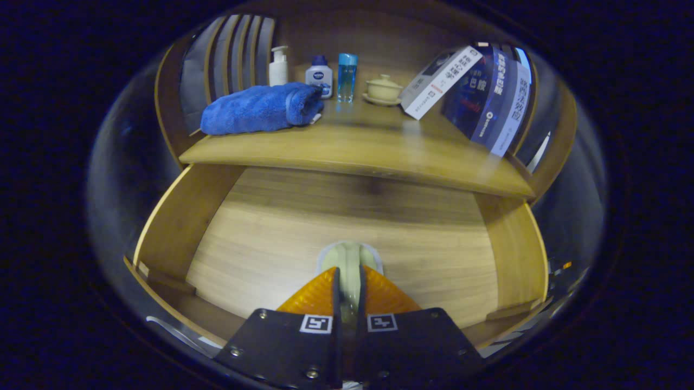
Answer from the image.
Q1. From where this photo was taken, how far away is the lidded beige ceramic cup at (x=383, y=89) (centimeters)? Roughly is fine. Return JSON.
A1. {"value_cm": 27}

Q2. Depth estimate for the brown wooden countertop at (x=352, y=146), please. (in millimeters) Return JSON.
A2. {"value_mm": 180}

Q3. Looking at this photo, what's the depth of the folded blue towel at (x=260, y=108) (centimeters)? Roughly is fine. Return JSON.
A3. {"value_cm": 16}

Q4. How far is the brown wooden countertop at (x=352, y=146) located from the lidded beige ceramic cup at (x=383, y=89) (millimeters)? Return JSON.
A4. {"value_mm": 215}

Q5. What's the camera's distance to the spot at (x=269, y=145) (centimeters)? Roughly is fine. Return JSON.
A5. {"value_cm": 17}

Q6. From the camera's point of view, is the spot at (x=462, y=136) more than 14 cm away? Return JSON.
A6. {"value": true}

